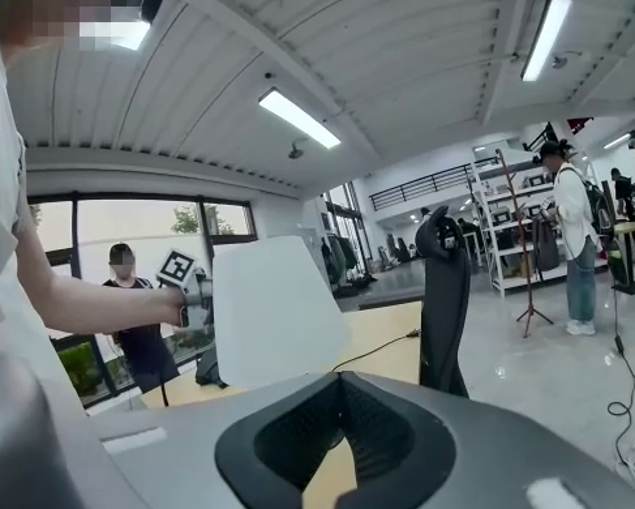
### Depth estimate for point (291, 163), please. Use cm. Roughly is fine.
327 centimeters

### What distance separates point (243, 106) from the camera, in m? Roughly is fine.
1.81 meters

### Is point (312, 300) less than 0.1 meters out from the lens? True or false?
False

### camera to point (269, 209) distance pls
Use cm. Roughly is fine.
360 centimeters

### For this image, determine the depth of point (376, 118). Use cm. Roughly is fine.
243 centimeters

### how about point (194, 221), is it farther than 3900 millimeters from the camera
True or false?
False

